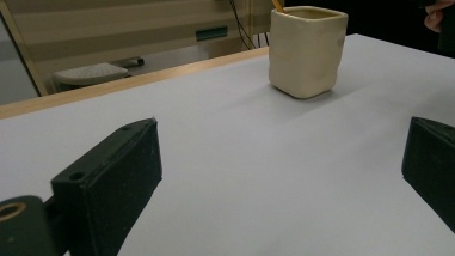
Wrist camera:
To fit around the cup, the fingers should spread 98 millimeters.
